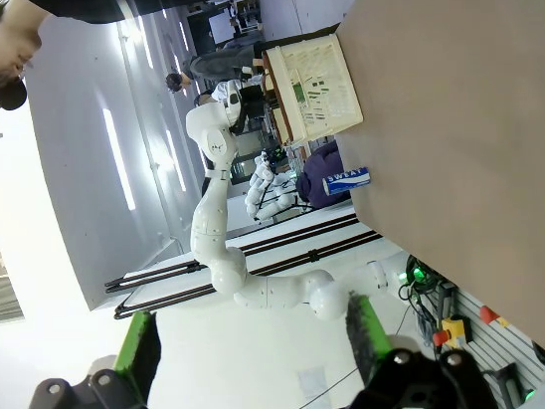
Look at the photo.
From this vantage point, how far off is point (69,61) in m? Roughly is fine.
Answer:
roughly 2.8 m
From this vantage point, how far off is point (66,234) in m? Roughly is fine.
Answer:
roughly 2.3 m
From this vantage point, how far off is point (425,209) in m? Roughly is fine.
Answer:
roughly 0.7 m
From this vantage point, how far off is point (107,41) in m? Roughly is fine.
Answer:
roughly 3.7 m
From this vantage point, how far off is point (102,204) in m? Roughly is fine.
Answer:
roughly 2.9 m
